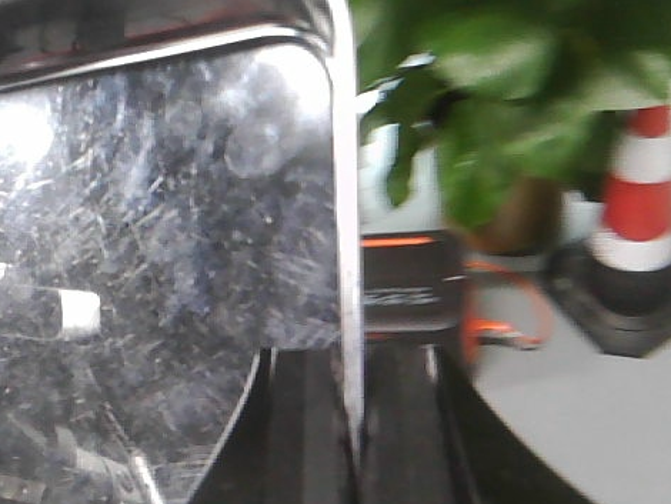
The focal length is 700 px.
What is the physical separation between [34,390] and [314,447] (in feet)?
0.39

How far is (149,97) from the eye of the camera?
170 millimetres

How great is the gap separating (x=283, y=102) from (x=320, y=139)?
0.47 inches

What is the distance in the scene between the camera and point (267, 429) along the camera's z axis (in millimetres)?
99

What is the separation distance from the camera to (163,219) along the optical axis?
170mm

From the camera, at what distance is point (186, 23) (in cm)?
16.4

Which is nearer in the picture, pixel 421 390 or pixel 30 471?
pixel 421 390

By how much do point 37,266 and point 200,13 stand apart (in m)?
0.08

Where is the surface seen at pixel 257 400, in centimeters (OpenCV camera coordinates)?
(-1.1, 2.2, 10.6)

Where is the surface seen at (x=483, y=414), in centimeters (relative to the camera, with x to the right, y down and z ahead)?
(2.0, 2.2, 9.9)

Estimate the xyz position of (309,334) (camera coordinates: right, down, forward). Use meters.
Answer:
(-0.006, 0.019, 0.161)

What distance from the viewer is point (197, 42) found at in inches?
6.57

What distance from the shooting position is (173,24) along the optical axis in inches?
6.49

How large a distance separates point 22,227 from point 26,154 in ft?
0.06

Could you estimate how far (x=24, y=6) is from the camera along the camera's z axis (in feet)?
0.55

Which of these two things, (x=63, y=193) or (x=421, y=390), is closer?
(x=421, y=390)

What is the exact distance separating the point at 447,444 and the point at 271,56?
0.10 metres

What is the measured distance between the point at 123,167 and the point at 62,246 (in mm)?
27

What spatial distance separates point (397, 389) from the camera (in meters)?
0.11

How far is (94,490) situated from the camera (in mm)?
183

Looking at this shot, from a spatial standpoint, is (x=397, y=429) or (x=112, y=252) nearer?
(x=397, y=429)
